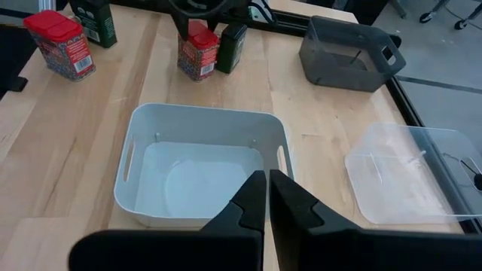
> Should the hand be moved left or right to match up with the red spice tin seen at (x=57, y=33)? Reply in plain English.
Looks like left.
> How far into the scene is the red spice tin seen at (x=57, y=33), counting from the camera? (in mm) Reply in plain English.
About 335 millimetres from the camera.
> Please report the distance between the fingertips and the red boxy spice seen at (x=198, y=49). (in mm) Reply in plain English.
339 millimetres in a straight line.
